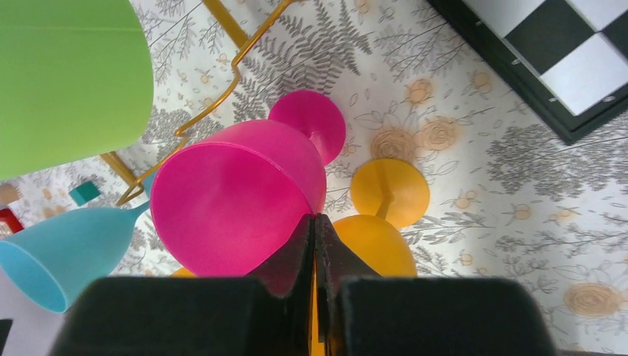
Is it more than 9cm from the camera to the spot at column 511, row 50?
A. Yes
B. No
A
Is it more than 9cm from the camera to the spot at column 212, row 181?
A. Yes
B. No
A
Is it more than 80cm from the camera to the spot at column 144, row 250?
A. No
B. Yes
A
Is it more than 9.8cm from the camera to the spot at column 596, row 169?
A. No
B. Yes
B
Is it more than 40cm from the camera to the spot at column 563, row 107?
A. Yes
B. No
B
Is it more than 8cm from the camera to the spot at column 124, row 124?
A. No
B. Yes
B
